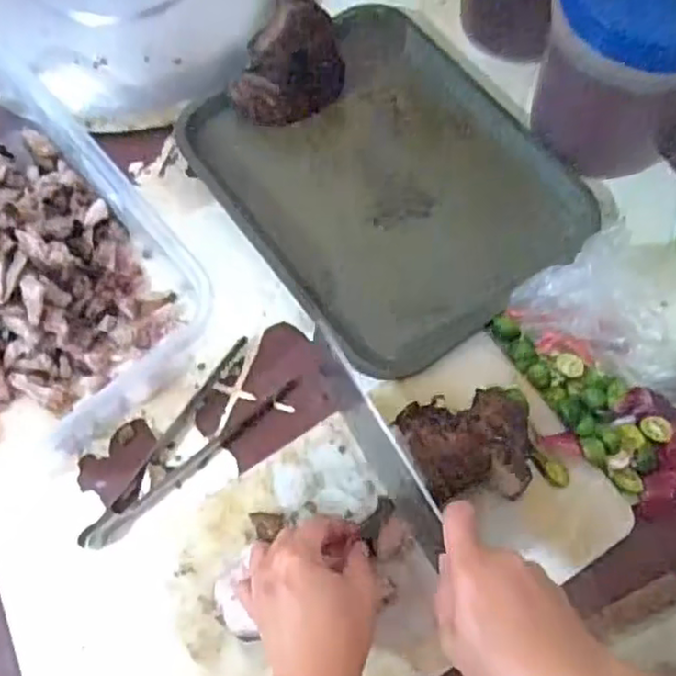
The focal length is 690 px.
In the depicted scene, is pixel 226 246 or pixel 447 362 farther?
pixel 226 246

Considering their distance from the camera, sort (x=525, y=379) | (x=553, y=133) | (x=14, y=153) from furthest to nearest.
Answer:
(x=14, y=153) > (x=553, y=133) > (x=525, y=379)

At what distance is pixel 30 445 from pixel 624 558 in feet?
1.520

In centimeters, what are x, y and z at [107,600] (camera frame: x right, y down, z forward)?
(-16.9, 19.2, 50.3)

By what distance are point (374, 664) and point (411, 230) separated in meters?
0.351

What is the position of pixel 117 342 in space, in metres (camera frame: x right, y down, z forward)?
(-0.185, 0.003, 0.576)

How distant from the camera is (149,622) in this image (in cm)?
49.8

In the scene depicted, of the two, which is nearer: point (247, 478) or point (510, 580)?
point (510, 580)

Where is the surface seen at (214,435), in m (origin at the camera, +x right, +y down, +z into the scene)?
(-0.100, 0.079, 0.555)

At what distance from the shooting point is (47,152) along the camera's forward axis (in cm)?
65.1

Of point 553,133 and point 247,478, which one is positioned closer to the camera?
point 247,478

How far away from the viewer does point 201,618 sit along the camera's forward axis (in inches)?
19.35

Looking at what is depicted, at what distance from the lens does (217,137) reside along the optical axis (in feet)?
2.124

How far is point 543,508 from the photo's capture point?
0.505 m

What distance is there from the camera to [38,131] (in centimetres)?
65.7

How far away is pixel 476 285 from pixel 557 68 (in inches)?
7.44

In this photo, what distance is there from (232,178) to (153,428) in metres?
0.239

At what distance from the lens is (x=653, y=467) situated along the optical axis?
51.2 cm

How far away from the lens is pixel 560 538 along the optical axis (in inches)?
19.38

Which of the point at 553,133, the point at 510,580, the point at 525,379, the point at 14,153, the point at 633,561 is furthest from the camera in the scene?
the point at 14,153

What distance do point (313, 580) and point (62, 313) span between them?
0.309 metres

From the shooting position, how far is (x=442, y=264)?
59.6cm

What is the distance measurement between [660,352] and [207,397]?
358 millimetres
